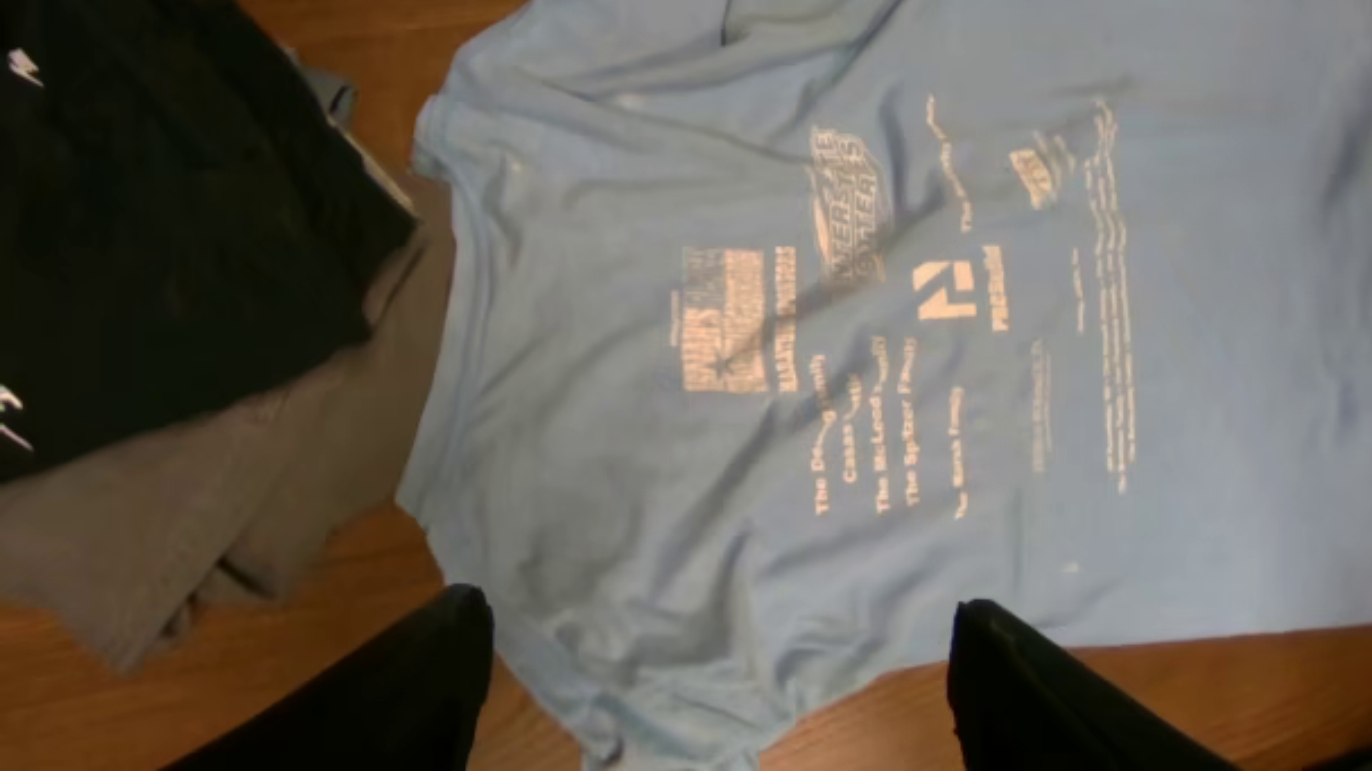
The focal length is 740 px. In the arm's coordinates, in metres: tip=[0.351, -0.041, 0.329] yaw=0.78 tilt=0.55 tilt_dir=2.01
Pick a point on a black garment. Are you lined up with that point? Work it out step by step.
Black garment: at (204, 227)
Spot straight below the gripper: (606, 454)
Gap right in the picture ≈ -0.153 m
Gap up in the picture ≈ 0.093 m
Picture right, in the arm's axes = (cos(yaw), sin(yaw)) = (cos(0.78), sin(0.78)) = (0.711, 0.703)
Picture up, in the arm's axes = (-sin(yaw), cos(yaw)) = (-0.703, 0.711)
Move = gap right × picture right + gap up × picture up = -0.153 × (0.711, 0.703) + 0.093 × (-0.703, 0.711) = (-0.174, -0.041) m
Target = tip + move = (0.351, -0.041) + (-0.174, -0.041) = (0.177, -0.082) m
Distance to move = √((-0.174)² + (-0.041)²) = 0.179 m
Lined up (within 0.02 m)? 0.179 ≥ 0.02, so no
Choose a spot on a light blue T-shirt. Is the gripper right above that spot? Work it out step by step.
Light blue T-shirt: at (927, 310)
Spot straight below the gripper: (606, 454)
Gap right in the picture ≈ 0.200 m
Gap up in the picture ≈ 0.091 m
Picture right, in the arm's axes = (cos(yaw), sin(yaw)) = (cos(0.78), sin(0.78)) = (0.711, 0.703)
Picture up, in the arm's axes = (-sin(yaw), cos(yaw)) = (-0.703, 0.711)
Move = gap right × picture right + gap up × picture up = 0.200 × (0.711, 0.703) + 0.091 × (-0.703, 0.711) = (0.078, 0.205) m
Target = tip + move = (0.351, -0.041) + (0.078, 0.205) = (0.429, 0.164) m
Distance to move = √(0.078² + 0.205²) = 0.219 m
Lined up (within 0.02 m)? 0.219 ≥ 0.02, so no
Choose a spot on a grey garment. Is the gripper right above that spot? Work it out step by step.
Grey garment: at (177, 523)
Spot straight below the gripper: (606, 454)
Gap right in the picture ≈ -0.179 m
Gap up in the picture ≈ -0.022 m
Picture right, in the arm's axes = (cos(yaw), sin(yaw)) = (cos(0.78), sin(0.78)) = (0.711, 0.703)
Picture up, in the arm's axes = (-sin(yaw), cos(yaw)) = (-0.703, 0.711)
Move = gap right × picture right + gap up × picture up = -0.179 × (0.711, 0.703) + (-0.022) × (-0.703, 0.711) = (-0.112, -0.141) m
Target = tip + move = (0.351, -0.041) + (-0.112, -0.141) = (0.239, -0.182) m
Distance to move = √((-0.112)² + (-0.141)²) = 0.180 m
Lined up (within 0.02 m)? 0.180 ≥ 0.02, so no
